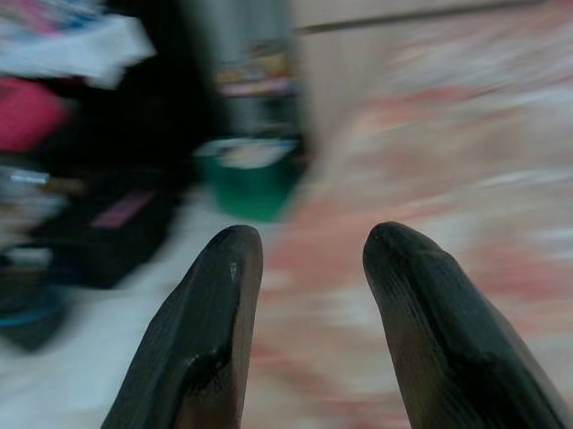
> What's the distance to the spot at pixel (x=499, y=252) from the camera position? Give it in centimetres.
22.5 centimetres, roughly.
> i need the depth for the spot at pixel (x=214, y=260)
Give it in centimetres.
7.4 centimetres or so.
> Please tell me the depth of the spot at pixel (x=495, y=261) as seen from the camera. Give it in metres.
Looks like 0.220 metres.
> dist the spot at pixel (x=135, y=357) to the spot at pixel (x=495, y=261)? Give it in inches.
Somewhere around 8.6 inches.
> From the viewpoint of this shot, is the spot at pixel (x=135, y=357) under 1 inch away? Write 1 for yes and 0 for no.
0
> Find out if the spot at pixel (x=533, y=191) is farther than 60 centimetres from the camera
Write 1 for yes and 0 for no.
0
